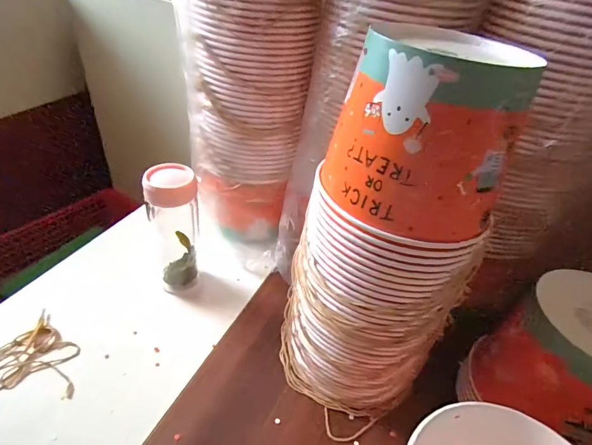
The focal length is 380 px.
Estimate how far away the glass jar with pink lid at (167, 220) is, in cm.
53.3
